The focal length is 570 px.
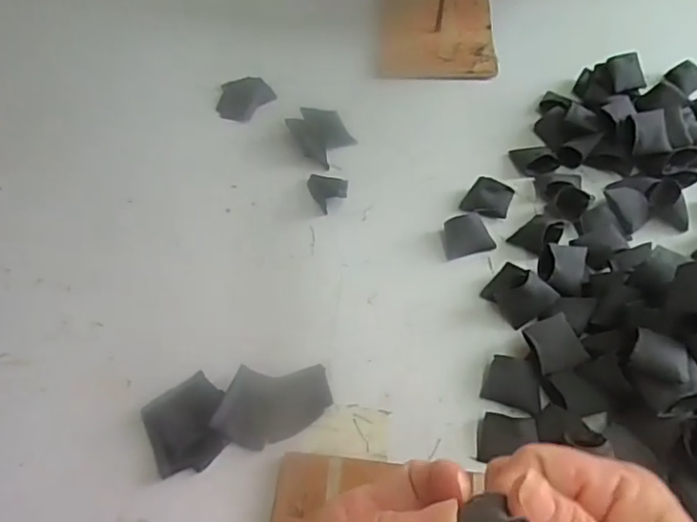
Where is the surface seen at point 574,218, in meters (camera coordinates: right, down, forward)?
(0.207, -0.039, 0.527)

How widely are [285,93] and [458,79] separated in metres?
0.20

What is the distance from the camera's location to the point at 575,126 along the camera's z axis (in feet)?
1.91

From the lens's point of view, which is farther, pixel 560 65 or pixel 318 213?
pixel 560 65

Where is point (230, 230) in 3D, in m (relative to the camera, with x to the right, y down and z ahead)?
(-0.114, -0.029, 0.555)

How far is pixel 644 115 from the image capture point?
553mm

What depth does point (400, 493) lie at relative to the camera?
0.739 ft

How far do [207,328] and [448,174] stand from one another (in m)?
0.28

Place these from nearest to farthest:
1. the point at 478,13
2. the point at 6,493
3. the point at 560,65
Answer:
the point at 6,493, the point at 560,65, the point at 478,13

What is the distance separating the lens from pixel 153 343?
48.1 cm

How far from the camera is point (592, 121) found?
0.57m

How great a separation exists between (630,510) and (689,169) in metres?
0.47

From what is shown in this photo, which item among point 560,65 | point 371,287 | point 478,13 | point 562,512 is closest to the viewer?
point 562,512

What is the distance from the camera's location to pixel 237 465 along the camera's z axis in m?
0.42

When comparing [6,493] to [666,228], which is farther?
[666,228]

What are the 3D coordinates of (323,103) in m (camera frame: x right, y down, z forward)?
(-0.028, -0.180, 0.653)

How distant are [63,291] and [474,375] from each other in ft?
1.21

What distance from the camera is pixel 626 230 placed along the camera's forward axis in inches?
20.75

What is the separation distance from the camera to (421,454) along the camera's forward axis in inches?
16.66

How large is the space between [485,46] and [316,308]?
16.34 inches

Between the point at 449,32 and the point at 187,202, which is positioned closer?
the point at 187,202

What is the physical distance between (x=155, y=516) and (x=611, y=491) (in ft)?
1.04

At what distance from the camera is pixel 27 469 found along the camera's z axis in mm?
421
